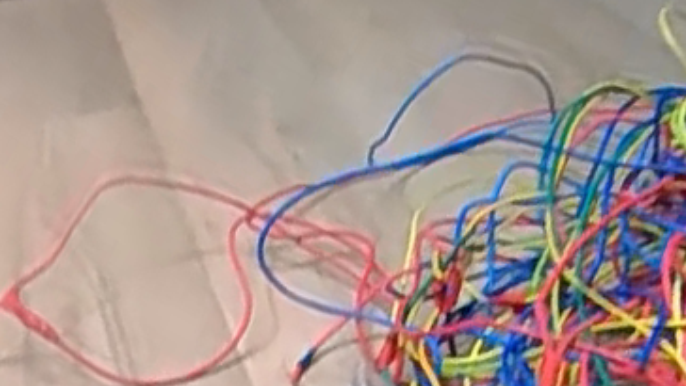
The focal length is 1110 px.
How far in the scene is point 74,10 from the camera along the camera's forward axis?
4.184 feet

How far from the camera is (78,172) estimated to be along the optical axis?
977mm

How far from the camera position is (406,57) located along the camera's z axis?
120.6 cm

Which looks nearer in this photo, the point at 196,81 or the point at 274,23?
the point at 196,81

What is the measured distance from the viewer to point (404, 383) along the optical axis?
0.68 m

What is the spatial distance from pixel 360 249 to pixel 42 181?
1.099 ft

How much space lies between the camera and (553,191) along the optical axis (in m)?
0.72

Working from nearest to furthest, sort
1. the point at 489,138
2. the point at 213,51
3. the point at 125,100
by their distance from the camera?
the point at 489,138, the point at 125,100, the point at 213,51

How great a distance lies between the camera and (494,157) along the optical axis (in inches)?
36.46

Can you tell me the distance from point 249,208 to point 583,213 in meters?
0.24

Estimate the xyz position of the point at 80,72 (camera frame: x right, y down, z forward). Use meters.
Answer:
(-0.274, -0.126, 1.139)

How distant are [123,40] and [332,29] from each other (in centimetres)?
23.3

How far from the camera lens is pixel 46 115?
107.0cm

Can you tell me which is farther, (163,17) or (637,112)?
(163,17)

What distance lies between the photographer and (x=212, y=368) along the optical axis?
71.2 cm

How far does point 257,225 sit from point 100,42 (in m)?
0.47

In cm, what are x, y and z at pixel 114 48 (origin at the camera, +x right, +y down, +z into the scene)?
(-24.5, -15.5, 117.0)

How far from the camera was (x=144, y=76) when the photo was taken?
113.7 centimetres

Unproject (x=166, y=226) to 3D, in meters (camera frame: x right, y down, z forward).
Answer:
(-0.136, 0.026, 0.847)

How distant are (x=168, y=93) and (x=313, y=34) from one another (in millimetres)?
223

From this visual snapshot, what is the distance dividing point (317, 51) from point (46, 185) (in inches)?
14.86

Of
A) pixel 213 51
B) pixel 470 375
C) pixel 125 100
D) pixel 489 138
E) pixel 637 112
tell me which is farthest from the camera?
pixel 213 51

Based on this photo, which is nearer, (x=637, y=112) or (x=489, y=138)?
(x=637, y=112)
